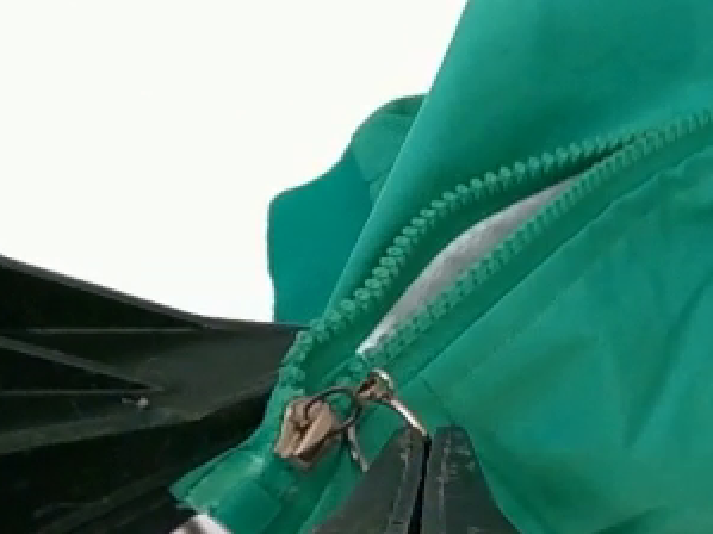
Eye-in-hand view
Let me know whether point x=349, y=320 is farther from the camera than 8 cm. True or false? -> true
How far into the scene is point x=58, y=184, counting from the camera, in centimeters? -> ~41.7 cm
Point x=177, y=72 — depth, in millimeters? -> ~394 mm
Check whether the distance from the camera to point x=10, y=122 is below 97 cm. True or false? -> true
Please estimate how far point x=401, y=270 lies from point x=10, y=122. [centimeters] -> ~30.2 cm
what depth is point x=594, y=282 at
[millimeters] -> ~250 mm
